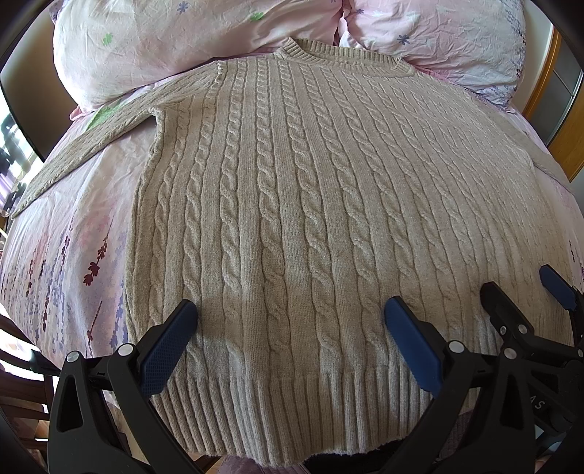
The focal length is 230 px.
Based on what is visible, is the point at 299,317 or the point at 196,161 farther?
the point at 196,161

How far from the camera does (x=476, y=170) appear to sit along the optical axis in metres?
0.159

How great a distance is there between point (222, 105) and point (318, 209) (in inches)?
6.54

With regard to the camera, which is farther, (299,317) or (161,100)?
(161,100)

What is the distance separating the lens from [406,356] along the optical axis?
0.079 meters

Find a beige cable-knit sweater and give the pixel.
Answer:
[292,204]

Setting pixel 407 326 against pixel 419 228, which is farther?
pixel 419 228

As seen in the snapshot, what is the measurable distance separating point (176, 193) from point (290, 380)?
0.453 ft

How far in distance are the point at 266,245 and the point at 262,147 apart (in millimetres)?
84

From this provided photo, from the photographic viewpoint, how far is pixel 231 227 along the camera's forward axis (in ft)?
0.433

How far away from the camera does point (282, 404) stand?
88mm

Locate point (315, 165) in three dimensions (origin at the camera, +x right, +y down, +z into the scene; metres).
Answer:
(0.018, -0.052, 0.154)

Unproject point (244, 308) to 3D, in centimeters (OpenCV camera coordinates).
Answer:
(-2.3, 3.6, 11.0)

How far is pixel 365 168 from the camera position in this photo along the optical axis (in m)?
0.153

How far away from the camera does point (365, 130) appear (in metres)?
0.178

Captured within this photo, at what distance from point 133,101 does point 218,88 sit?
0.527 feet

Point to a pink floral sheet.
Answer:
(65, 255)

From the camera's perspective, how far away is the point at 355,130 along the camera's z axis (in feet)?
0.582

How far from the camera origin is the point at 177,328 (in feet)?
0.281
